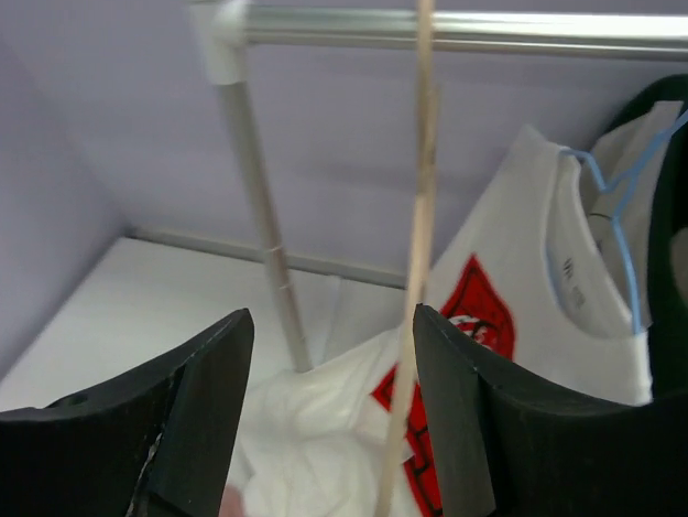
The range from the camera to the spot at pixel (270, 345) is 27.0 inches.
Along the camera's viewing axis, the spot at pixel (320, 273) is 30.7 inches out.
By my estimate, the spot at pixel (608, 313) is 10.3 inches from the camera.
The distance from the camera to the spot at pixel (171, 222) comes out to 34.3 inches.
